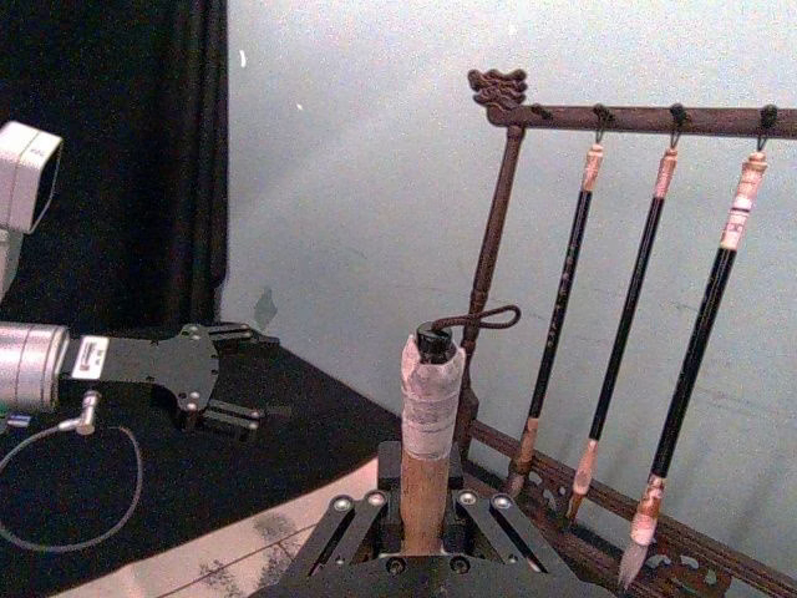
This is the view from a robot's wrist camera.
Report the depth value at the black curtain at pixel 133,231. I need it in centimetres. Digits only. 87.4
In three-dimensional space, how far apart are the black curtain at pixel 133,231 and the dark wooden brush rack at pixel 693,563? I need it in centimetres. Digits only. 91.9
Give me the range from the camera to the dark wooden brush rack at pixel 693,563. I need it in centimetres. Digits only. 37.8
